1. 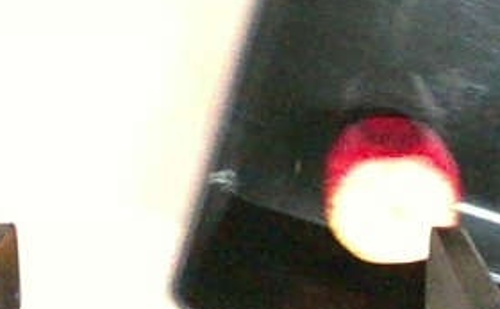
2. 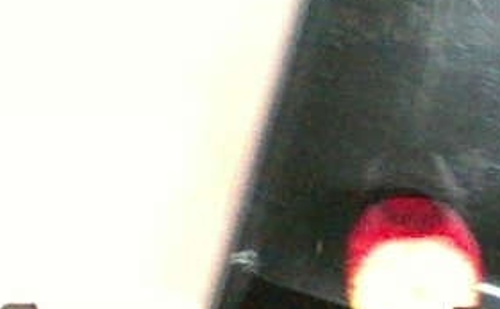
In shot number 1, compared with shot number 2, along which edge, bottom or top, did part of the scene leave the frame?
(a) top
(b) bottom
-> a
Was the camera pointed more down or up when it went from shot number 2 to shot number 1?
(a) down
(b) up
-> a
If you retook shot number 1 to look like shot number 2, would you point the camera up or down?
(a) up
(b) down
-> a
